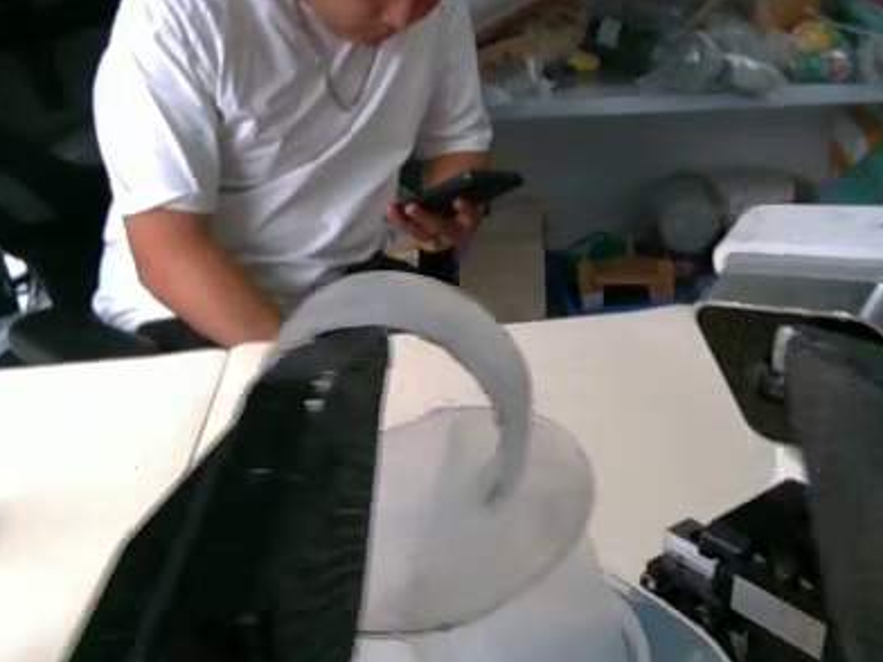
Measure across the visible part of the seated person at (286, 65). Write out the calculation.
Actual span ~ 47.3 cm
Edges: (102, 61), (479, 70)
Span in the image = sqrt((479 - 102)**2 + (70 - 61)**2) = 377 px
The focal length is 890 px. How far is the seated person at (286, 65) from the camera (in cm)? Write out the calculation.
Distance = focal length * actual span / span in the image = 890 * 47.3 / 377 = 111.7 cm
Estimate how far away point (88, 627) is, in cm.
6.4
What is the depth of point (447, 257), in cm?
120.7
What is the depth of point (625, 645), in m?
0.15
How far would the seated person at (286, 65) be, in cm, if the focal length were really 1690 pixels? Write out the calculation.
Distance = focal length * actual span / span in the image = 1690 * 47.3 / 377 = 212.0 cm
